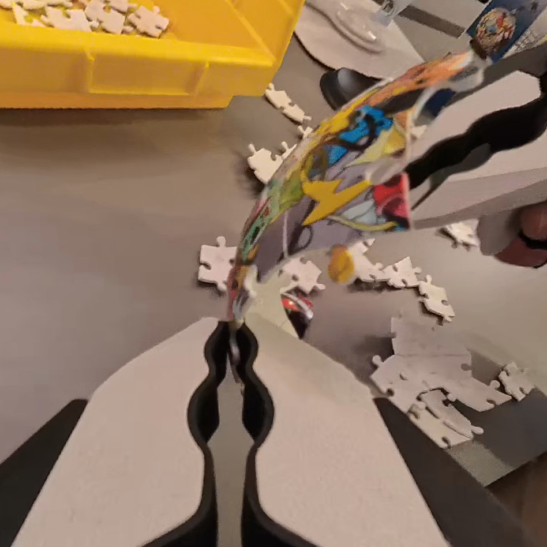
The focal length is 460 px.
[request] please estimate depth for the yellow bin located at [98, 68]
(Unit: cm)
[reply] 26.2 centimetres
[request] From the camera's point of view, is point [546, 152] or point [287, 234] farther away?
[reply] point [546, 152]
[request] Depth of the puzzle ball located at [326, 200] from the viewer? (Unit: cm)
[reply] 9.3 centimetres
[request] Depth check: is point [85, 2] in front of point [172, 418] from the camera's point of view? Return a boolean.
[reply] false
